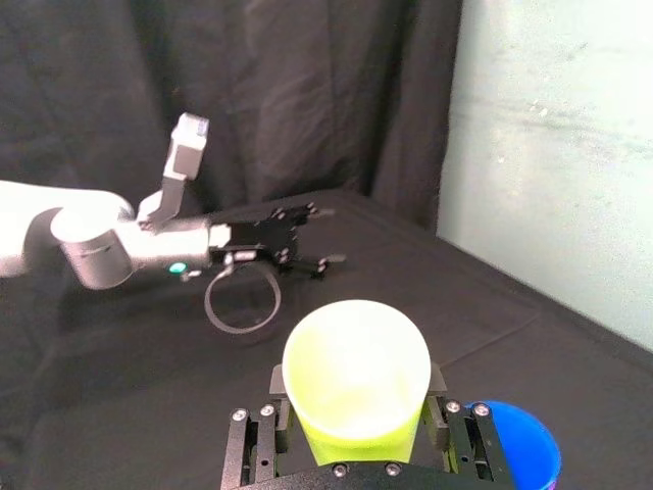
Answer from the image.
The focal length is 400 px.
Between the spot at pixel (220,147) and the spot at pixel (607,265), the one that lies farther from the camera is the spot at pixel (220,147).
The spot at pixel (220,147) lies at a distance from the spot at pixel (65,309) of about 432 millimeters.
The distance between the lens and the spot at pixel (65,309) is 560 millimeters.
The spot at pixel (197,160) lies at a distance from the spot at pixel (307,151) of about 553 millimeters.
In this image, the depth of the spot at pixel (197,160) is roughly 350 millimeters.
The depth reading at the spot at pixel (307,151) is 881 millimeters.
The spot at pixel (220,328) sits 500 millimeters from the camera.
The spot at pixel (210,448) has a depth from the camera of 355 millimeters.
